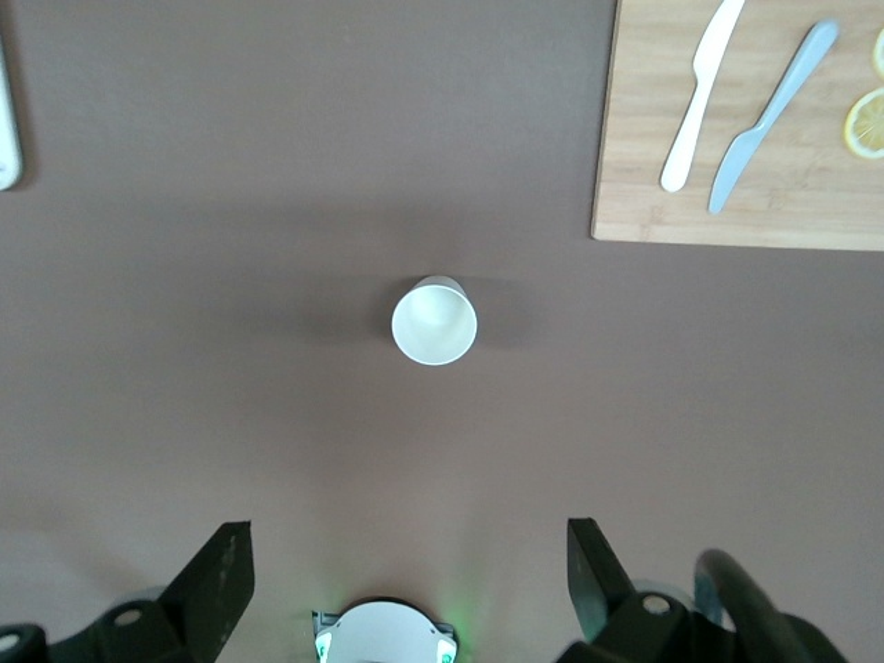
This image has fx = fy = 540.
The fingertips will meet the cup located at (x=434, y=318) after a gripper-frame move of 0 inches to the right, 1 inch up and 16 inches forward.
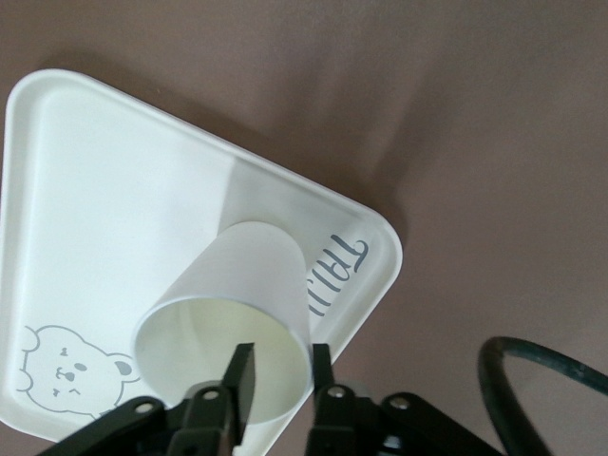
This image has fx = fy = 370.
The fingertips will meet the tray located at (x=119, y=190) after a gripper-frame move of 4 inches to the left, 3 inches up and 2 inches forward.
